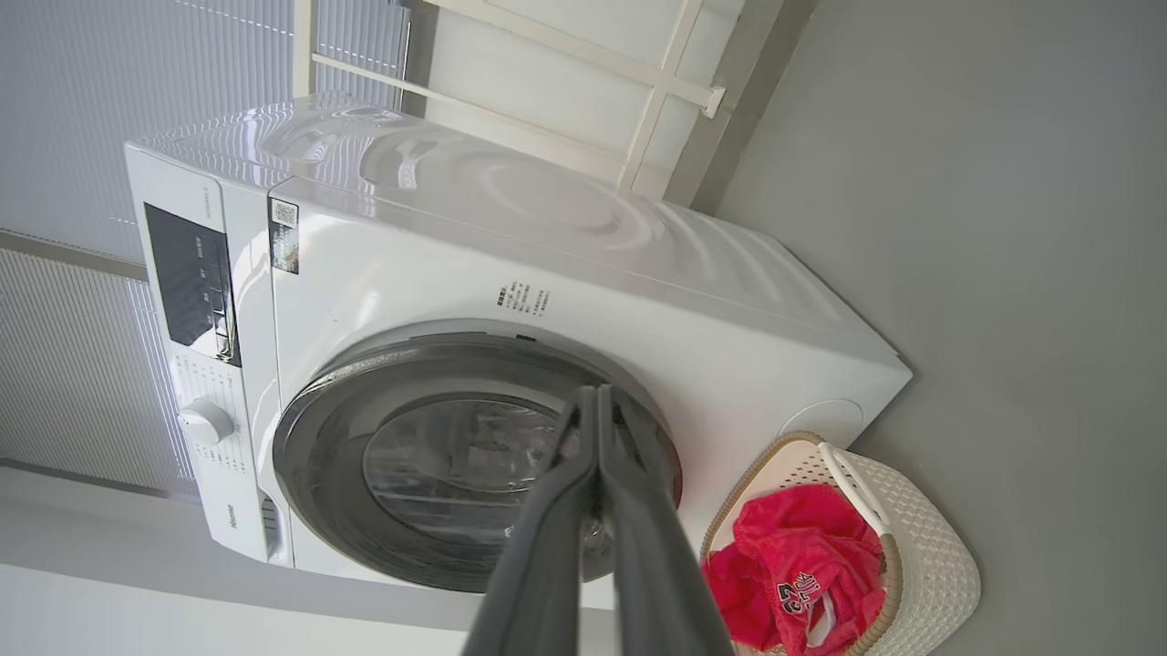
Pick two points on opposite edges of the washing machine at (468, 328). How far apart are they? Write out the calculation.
Actual size: about 81.3 cm
Edges: (174, 390), (797, 261)
Size in the image = sqrt((797 - 174)^2 + (390 - 261)^2) = 636 px
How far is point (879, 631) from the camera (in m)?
0.320
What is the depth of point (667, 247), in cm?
54.2
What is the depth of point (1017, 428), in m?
0.390
